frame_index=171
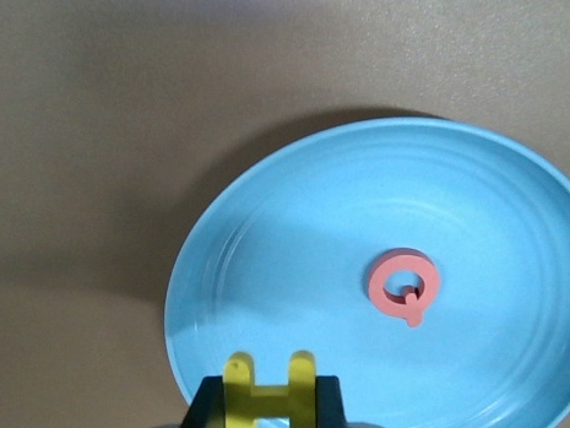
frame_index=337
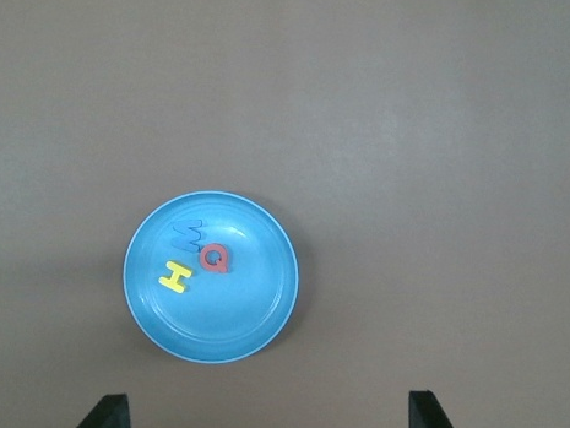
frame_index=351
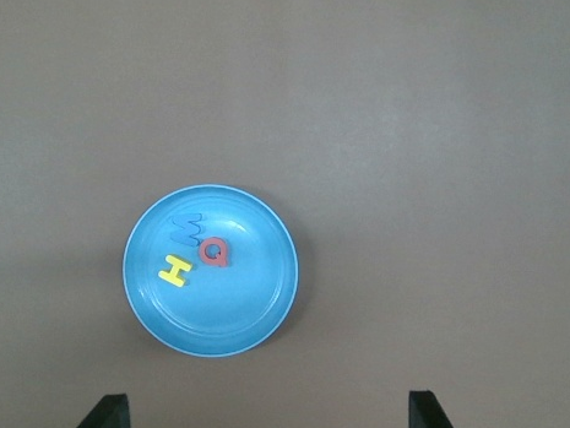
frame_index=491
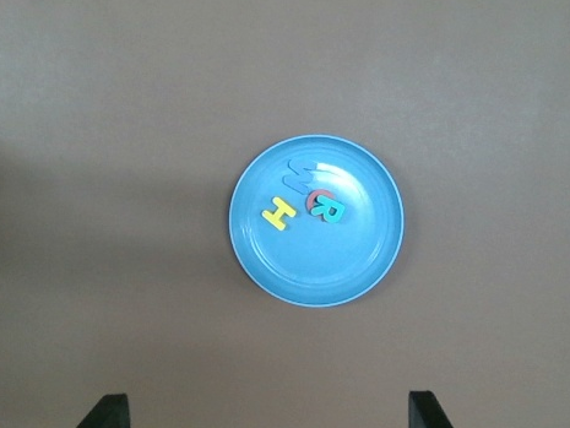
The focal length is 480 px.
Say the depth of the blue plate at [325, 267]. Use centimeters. Approx. 55.7cm.
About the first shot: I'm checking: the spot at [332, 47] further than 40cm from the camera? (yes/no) No.
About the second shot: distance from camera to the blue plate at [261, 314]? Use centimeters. Approx. 55.2cm.
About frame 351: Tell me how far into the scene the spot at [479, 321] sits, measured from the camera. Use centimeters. Approx. 55.7cm.
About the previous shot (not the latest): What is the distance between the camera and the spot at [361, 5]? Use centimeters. Approx. 54.2cm.
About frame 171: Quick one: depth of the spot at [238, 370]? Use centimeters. Approx. 14.9cm.
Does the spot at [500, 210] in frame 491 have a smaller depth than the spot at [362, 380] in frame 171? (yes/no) No.
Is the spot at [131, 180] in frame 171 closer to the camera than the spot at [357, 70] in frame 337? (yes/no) Yes.
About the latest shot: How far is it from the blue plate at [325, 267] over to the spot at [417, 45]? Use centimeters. Approx. 27.1cm.
